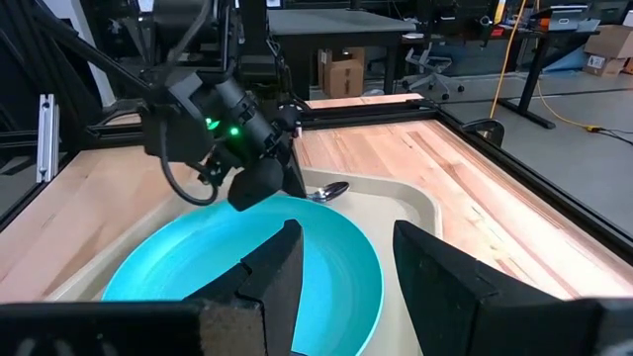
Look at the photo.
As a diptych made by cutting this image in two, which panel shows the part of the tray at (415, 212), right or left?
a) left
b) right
b) right
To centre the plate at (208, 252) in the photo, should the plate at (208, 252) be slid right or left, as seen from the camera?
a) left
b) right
b) right
